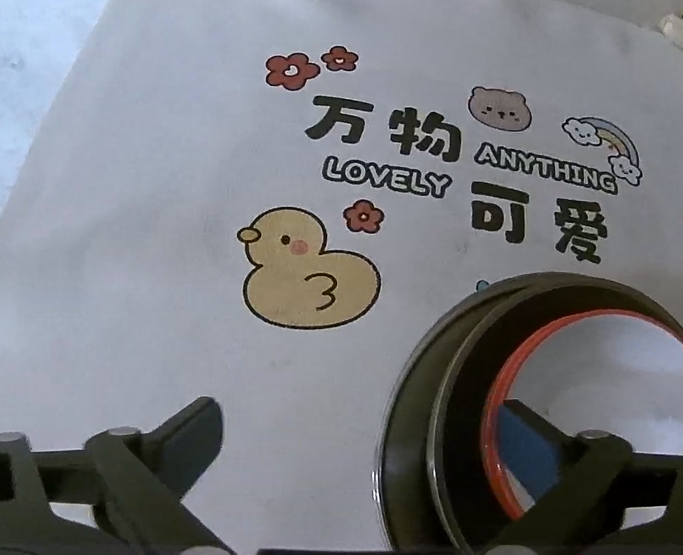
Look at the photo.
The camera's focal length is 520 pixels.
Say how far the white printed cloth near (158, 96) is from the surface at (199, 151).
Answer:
5.4 centimetres
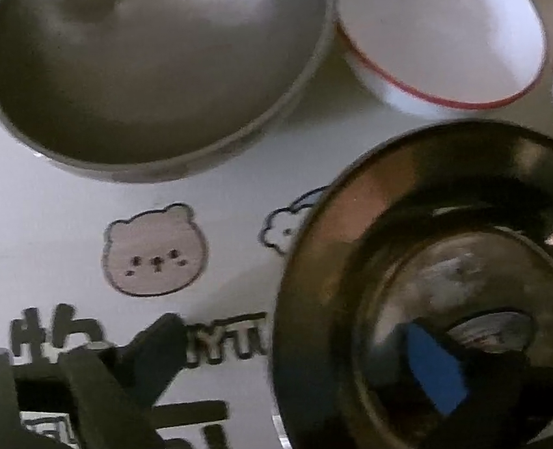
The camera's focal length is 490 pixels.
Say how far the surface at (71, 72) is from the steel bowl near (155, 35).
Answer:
3.5 centimetres
